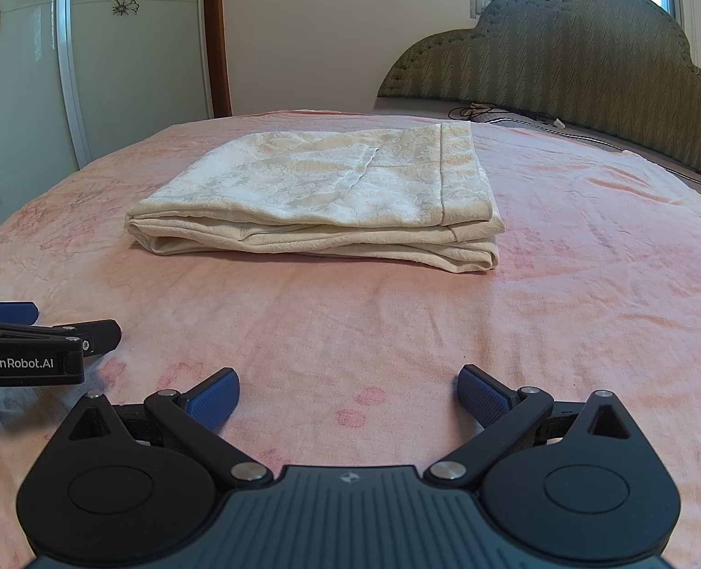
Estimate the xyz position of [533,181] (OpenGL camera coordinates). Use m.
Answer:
(0.205, 0.117, -0.331)

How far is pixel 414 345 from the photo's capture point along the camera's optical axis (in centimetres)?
16.3

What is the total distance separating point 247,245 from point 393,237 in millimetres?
94

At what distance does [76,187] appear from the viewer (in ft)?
1.261

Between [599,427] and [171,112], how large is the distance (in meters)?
1.610

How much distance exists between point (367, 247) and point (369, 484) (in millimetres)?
170

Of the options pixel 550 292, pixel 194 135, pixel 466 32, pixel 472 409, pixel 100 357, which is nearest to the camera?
pixel 472 409

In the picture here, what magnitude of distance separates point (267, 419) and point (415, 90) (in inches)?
59.28

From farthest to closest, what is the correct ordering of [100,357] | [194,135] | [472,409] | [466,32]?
[466,32] > [194,135] > [100,357] > [472,409]

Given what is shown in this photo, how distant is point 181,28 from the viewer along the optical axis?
3.399 ft

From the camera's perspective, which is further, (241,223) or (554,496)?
(241,223)

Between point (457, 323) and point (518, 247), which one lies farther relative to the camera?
point (518, 247)

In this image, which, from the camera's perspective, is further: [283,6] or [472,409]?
[283,6]

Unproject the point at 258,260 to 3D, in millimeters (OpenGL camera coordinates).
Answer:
(-62, 16, -223)

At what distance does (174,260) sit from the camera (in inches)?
8.89

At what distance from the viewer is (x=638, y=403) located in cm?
11.7

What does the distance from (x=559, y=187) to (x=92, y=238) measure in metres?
0.495

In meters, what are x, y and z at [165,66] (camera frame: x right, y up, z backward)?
(-0.768, 0.910, -1.046)

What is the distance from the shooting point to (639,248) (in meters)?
0.228

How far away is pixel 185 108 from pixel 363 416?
1.629 metres

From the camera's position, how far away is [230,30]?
1.257 m

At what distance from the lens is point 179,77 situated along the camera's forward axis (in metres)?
1.161

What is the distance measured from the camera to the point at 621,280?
7.73 inches
